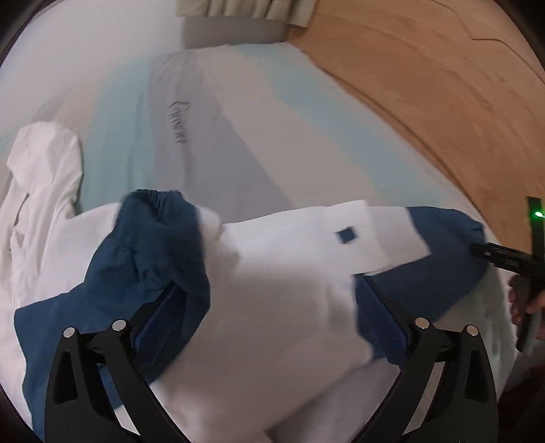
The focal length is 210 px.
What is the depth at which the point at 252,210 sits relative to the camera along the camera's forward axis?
0.732 feet

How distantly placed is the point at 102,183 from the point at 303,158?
284mm

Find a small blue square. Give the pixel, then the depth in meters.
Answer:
[346, 235], 0.206 meters

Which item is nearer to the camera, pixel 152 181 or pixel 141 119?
pixel 152 181

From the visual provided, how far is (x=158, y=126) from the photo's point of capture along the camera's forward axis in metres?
0.28

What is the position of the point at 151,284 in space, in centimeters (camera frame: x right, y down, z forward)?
(-7.1, 3.6, 10.9)

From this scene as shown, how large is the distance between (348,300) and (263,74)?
1.660 feet

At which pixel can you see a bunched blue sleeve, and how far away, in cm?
[149,252], 11.0 cm

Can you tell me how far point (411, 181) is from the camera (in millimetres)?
302

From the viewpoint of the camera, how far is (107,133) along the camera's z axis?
25.8 centimetres

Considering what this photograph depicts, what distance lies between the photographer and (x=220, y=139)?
11.31 inches

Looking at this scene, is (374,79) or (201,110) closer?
(201,110)

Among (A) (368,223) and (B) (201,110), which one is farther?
(B) (201,110)

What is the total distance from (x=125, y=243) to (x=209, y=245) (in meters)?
0.07

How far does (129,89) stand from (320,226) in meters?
0.50

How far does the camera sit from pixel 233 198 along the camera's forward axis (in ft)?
0.76

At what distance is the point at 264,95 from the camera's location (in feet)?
1.22

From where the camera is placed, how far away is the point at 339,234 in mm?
206

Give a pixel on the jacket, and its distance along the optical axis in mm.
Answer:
(282, 300), 160 mm

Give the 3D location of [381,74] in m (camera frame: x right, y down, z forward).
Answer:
(0.277, -0.374, 0.373)
